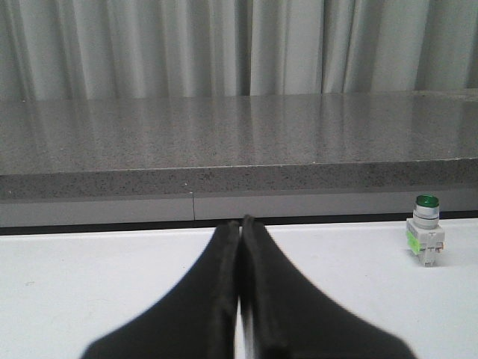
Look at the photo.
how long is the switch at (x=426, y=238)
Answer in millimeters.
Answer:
The real-world length of the switch at (x=426, y=238) comes to approximately 85 mm.
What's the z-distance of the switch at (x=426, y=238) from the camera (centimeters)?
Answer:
The switch at (x=426, y=238) sits 42.5 cm from the camera.
